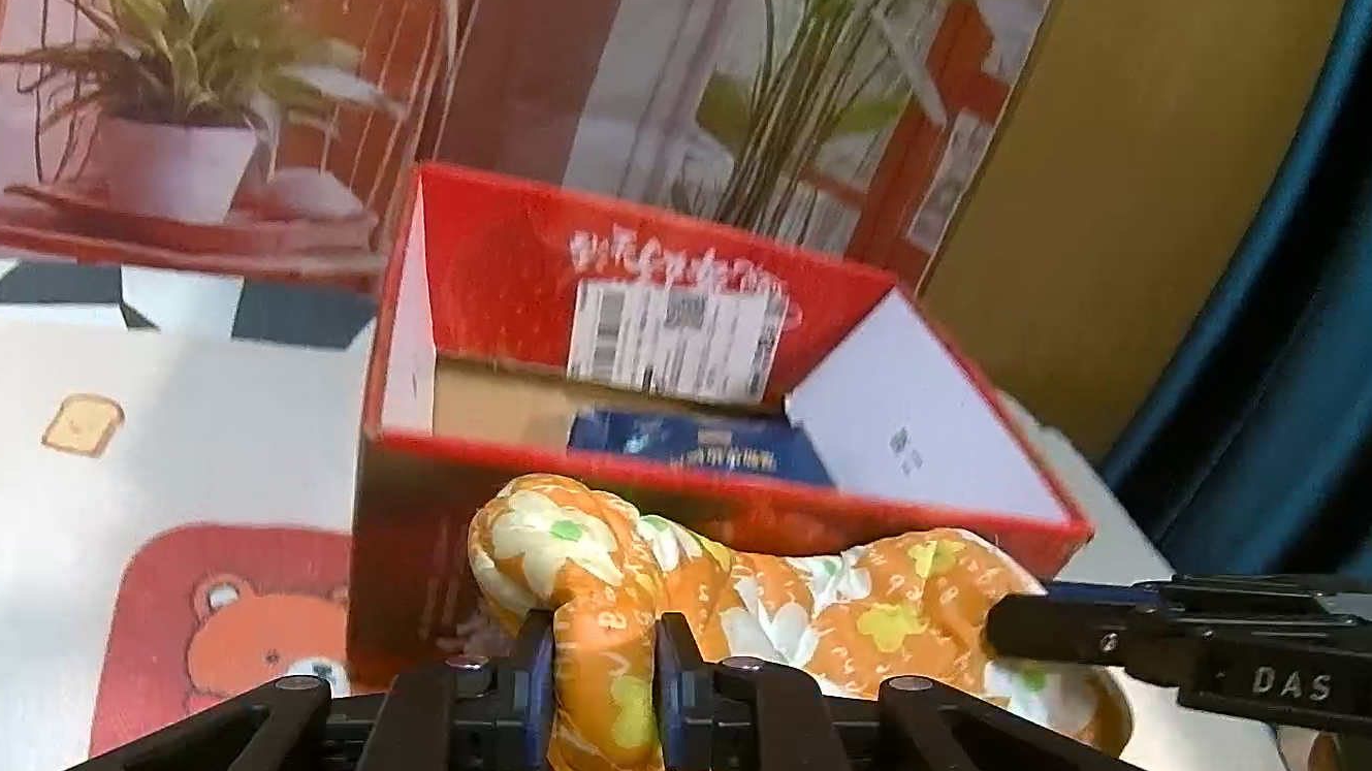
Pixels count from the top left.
Query: Find the distance between the red cardboard box and the camera. Answer in inches. No need to be exact.
Result: 17 in
Query: How far do you reckon the red cardboard box at (x=520, y=299) is from the blue packet at (x=772, y=449)? Answer in inches. No need to be exact.
Result: 6 in
Query: Tell me the actual length of the white barcode label at (x=646, y=338). Answer in inches. No need to be exact.
Result: 5 in
